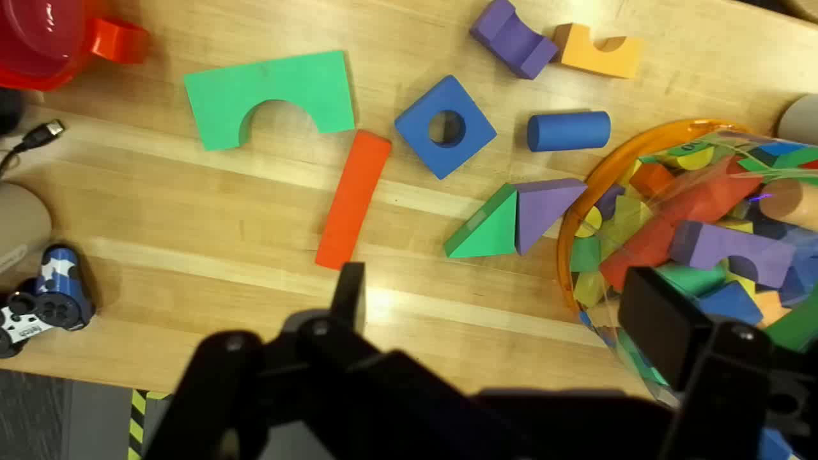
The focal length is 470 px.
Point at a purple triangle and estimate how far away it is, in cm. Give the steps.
Position in the image: (546, 207)
Opposite edges: (516, 184), (554, 221)
Size in the image = √((554 - 516)² + (221 - 184)²) = 53 px
Physical size ≈ 5.7 cm
Distance from the camera = focal length · physical size / size in the image = 470 · 5.7 / 53 = 50.5 cm
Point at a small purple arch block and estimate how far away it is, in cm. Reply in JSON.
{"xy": [514, 40], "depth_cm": 45.9}
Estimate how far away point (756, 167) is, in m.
0.387
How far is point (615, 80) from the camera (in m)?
0.497
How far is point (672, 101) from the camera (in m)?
0.508
